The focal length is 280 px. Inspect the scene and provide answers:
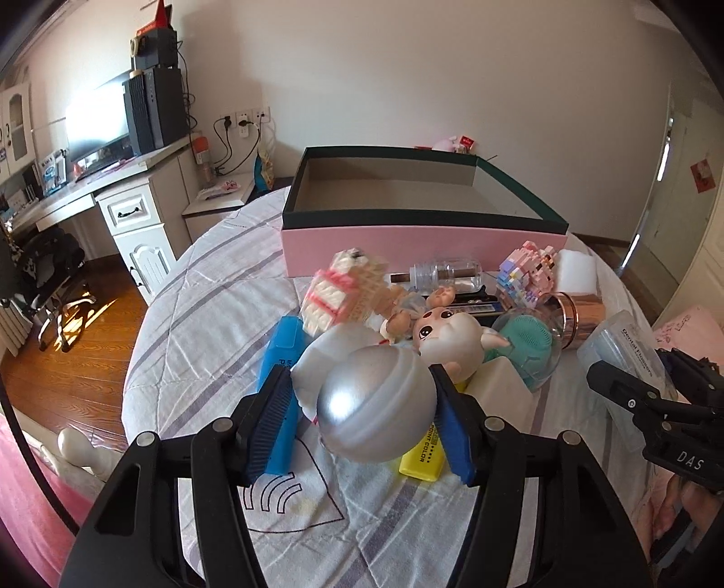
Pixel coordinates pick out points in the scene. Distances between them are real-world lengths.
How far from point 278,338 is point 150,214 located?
40.10 inches

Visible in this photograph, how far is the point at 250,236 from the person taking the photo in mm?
281

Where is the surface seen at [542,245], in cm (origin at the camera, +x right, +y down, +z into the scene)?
(18.7, -5.1, 22.9)

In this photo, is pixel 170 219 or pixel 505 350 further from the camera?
pixel 170 219

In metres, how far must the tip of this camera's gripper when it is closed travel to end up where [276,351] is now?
0.05

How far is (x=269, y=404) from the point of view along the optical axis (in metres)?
0.08

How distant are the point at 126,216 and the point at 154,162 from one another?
0.24 metres

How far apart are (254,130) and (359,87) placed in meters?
0.55

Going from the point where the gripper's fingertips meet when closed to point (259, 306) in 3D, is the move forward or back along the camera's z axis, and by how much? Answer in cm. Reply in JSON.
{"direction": "forward", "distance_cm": 7.4}

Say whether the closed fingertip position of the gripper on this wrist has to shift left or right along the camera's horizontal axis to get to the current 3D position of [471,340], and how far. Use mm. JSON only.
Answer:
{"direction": "right", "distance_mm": 56}

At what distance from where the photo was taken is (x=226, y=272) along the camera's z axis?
0.766 ft

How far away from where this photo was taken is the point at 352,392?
87mm

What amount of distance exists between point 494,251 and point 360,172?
0.827 ft

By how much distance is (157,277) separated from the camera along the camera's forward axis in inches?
38.92

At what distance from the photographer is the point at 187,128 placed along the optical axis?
96.7 cm

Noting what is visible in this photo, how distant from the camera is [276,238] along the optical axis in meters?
0.28

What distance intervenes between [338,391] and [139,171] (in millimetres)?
1063

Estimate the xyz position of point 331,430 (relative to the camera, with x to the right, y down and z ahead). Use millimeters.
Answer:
(-8, 45, 87)

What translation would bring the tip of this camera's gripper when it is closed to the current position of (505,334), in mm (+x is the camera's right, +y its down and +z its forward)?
(98, -11, 31)

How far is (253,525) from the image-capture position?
0.10 metres

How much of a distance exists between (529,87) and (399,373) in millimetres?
1862

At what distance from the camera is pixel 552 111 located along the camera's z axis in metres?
1.12

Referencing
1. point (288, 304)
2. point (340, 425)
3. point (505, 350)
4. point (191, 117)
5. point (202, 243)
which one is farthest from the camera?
point (191, 117)

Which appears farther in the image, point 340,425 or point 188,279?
point 188,279

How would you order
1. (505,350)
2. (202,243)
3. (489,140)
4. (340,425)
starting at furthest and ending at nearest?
(489,140)
(202,243)
(505,350)
(340,425)

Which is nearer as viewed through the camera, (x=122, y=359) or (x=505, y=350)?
(x=505, y=350)

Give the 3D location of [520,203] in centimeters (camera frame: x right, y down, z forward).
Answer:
(21.1, -12.1, 29.8)
